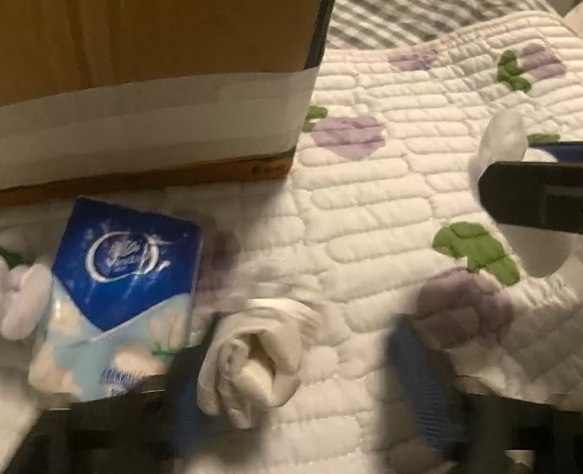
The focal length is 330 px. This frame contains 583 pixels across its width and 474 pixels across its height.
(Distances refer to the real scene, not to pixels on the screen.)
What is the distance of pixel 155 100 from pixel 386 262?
11.1cm

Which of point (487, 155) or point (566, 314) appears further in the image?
point (566, 314)

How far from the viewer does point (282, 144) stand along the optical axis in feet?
0.457

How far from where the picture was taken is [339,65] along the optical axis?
0.734ft

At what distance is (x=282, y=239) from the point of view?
0.141 metres

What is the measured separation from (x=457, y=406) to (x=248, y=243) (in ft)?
0.327

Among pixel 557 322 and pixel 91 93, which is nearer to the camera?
pixel 91 93

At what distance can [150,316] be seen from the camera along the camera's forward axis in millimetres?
99

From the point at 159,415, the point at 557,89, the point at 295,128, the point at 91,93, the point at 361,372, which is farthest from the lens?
the point at 557,89

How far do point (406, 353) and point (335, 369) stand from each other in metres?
0.026

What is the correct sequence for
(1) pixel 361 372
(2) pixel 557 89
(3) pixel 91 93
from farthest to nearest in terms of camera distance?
(2) pixel 557 89, (1) pixel 361 372, (3) pixel 91 93

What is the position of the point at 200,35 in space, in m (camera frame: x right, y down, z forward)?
(-0.028, -0.061, 0.085)

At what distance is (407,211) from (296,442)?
114mm

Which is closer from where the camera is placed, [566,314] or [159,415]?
[159,415]

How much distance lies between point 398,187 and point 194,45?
11.8 centimetres

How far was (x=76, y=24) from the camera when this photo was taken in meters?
0.068

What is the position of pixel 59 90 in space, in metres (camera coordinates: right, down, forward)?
(-0.079, -0.049, 0.084)

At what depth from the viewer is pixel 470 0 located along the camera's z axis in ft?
0.720

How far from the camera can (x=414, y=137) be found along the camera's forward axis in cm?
18.6

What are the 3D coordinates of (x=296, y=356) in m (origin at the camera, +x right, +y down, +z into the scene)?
(0.001, 0.034, 0.091)

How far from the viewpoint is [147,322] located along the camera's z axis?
0.323 ft

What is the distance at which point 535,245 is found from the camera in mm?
85

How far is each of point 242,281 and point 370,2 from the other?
0.285 meters
